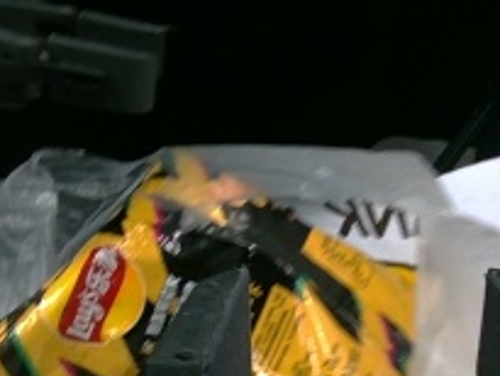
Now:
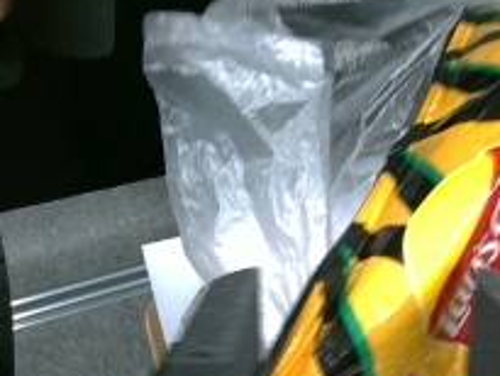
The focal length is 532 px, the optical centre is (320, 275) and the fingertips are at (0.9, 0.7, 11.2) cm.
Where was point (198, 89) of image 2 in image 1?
out of view
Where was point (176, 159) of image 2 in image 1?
out of view
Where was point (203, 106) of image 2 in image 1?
out of view
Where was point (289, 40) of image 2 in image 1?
[34, 192]
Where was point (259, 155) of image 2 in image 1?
[14, 256]
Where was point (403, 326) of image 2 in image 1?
[38, 333]
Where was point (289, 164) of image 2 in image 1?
[27, 260]
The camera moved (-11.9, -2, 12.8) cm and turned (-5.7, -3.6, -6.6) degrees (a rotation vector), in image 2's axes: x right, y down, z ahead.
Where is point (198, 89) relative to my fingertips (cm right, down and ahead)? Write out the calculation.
Match in image 1: out of view, so can't triangulate
Depth by eye ≈ 14.7 cm
Right of the camera = (x - centre x) × depth / focal length = (198 - 320) × 14.7 / 532 = -3.4 cm
Down from the camera = (y - centre y) × depth / focal length = (89 - 275) × 14.7 / 532 = -5.1 cm
Offset = (right, down, depth) - fingertips = (-3.4, -5.1, 14.7) - (0.9, 0.7, 11.2) = (-4.3, -5.8, 3.5) cm
Between the fingers? no
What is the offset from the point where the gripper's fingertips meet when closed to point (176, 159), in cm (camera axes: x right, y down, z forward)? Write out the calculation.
Match in image 1: out of view, so can't triangulate
Depth by eye ≈ 15.5 cm
Right of the camera = (x - centre x) × depth / focal length = (176 - 320) × 15.5 / 532 = -4.2 cm
Down from the camera = (y - centre y) × depth / focal length = (159 - 275) × 15.5 / 532 = -3.4 cm
Offset = (right, down, depth) - fingertips = (-4.2, -3.4, 15.5) - (0.9, 0.7, 11.2) = (-5.1, -4.1, 4.3) cm
Between the fingers? no
